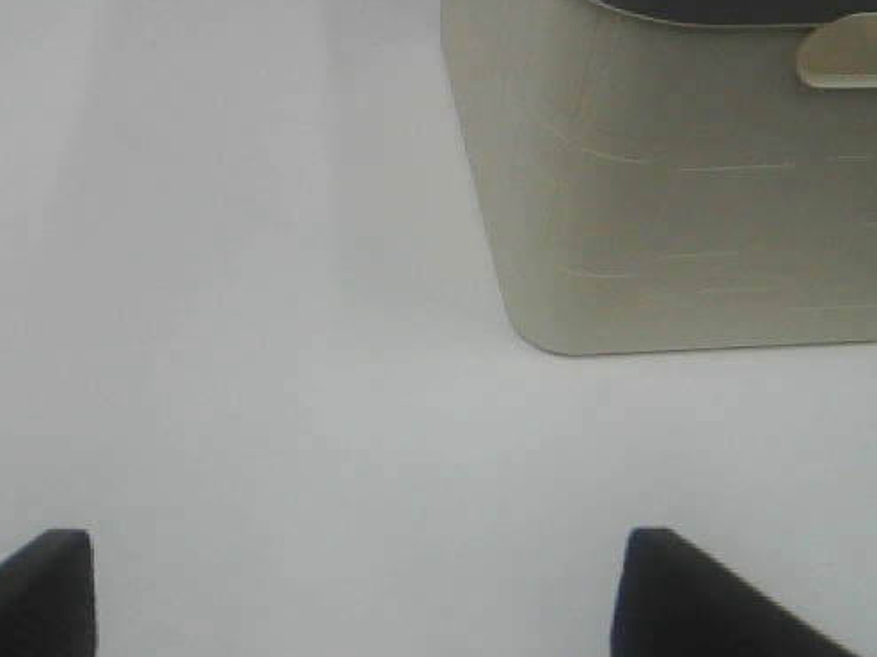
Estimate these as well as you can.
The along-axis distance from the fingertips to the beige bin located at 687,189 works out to 26.4 centimetres.
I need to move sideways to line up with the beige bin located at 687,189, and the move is 14.2 centimetres to the right.
